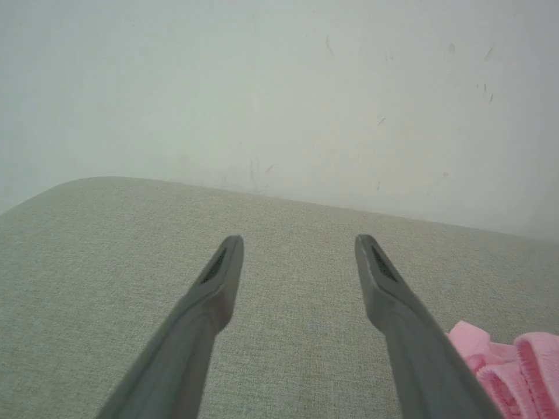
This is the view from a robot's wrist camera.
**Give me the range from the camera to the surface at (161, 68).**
21.8 inches.

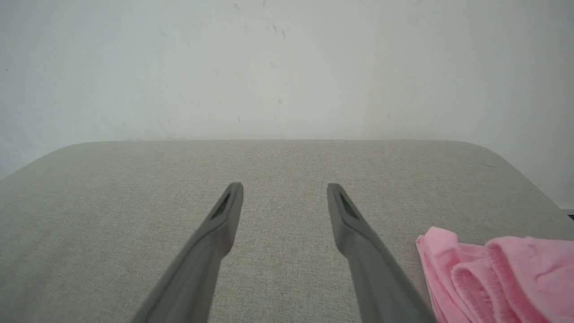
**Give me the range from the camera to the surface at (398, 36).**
17.7 inches.

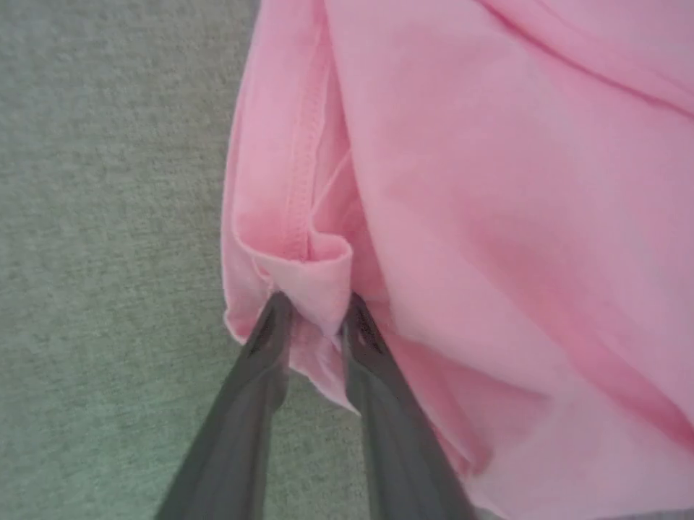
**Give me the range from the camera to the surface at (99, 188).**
3.2 inches.

